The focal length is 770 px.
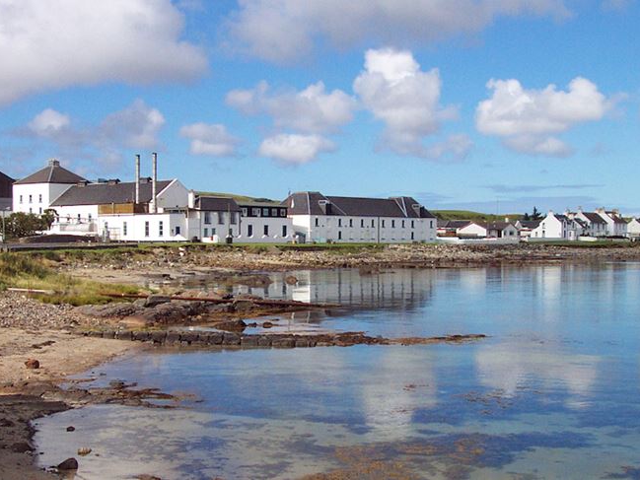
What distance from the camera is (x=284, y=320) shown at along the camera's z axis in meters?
28.3

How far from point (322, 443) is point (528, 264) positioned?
224 ft

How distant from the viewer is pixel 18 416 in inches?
497

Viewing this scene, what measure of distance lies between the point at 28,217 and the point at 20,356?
201 ft

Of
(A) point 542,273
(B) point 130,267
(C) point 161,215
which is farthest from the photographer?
(C) point 161,215

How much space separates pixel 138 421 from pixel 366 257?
211ft

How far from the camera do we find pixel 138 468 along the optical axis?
10.8 m

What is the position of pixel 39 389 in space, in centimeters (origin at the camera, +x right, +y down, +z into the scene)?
(-531, 284, 1459)

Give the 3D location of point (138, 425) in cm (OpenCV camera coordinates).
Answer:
(-307, 314, 1301)

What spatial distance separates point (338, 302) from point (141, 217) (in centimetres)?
4575

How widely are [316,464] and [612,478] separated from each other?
13.9 feet

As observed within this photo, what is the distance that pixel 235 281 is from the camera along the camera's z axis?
4790 centimetres

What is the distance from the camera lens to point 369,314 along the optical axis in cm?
3117

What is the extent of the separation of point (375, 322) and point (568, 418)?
47.7 ft

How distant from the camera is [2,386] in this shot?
47.8 ft

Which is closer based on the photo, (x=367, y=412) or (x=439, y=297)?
(x=367, y=412)

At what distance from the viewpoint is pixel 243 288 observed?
142 feet

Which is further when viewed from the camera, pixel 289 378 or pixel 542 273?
pixel 542 273

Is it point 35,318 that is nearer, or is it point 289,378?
point 289,378

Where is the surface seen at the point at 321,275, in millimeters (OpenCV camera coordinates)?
(141, 2559, 55502)

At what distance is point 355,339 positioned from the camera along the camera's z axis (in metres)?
23.5

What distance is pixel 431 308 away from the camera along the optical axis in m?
33.8

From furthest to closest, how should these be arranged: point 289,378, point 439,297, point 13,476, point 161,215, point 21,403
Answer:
point 161,215 > point 439,297 > point 289,378 > point 21,403 > point 13,476
